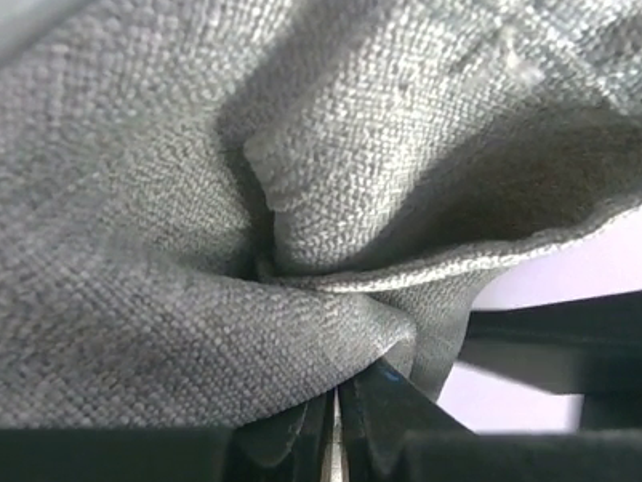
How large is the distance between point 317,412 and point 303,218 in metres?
0.026

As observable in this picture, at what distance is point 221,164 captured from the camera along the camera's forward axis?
3.01 inches

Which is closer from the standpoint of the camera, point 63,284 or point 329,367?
point 63,284

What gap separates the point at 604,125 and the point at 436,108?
25mm

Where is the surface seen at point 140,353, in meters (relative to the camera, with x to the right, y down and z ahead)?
(-0.021, 0.013, 0.074)

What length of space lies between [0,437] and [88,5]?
0.036 metres

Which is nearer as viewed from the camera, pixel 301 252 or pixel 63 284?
pixel 63 284

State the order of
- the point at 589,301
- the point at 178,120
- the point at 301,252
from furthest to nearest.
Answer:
the point at 589,301 > the point at 301,252 > the point at 178,120

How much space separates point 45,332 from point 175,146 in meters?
0.024

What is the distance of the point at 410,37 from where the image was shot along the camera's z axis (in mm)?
66

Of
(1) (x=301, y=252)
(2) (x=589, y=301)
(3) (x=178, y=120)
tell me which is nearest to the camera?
(3) (x=178, y=120)

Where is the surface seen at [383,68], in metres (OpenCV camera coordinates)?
(0.007, -0.019, 0.068)

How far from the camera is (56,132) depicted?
0.185 ft

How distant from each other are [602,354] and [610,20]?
0.113 metres

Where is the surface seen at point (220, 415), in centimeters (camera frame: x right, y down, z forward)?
(-1.3, 2.3, 8.2)

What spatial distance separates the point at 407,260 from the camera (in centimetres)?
10.6

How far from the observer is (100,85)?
0.056 metres

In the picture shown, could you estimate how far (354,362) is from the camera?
0.100m

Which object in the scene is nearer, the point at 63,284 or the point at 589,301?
the point at 63,284

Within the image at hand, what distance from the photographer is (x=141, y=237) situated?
3.00 inches

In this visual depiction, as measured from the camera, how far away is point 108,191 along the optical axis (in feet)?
0.219

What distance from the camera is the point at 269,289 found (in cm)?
8.9
